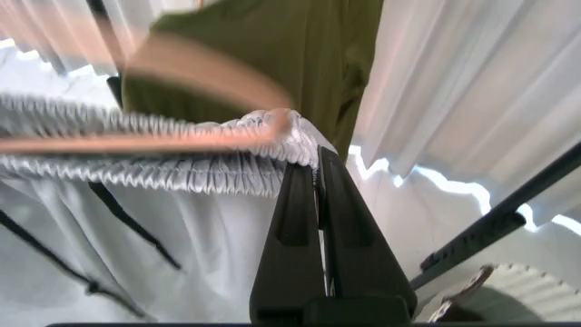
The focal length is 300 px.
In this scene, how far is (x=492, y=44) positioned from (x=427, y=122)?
1.144ft

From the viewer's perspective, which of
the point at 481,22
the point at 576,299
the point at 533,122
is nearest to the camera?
the point at 576,299

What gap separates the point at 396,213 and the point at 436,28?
29.23 inches

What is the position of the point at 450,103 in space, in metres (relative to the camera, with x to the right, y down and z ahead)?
(0.583, -0.212, 1.051)

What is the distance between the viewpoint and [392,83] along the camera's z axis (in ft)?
3.701

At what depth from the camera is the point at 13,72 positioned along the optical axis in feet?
5.247

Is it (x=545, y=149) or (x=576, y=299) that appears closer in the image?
(x=576, y=299)

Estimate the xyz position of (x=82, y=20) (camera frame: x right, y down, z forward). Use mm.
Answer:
(-990, -674, 1377)

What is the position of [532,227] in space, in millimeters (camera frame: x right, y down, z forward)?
(1078, 293, 1278)

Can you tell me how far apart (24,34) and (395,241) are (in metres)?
2.124

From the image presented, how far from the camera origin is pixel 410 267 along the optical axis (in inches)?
44.45

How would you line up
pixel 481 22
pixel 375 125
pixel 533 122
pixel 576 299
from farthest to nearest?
pixel 375 125, pixel 533 122, pixel 481 22, pixel 576 299

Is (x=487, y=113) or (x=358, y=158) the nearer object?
(x=487, y=113)

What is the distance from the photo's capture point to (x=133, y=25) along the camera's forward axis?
133.3cm

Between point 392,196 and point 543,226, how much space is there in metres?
0.687

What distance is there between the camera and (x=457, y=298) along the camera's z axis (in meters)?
0.612

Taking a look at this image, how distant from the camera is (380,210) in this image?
1281mm

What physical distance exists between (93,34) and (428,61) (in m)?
1.527

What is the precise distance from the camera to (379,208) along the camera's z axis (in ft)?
4.231

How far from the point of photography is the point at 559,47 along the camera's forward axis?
826 mm

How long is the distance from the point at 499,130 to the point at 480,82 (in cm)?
23.9

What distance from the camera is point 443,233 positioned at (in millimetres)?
1233
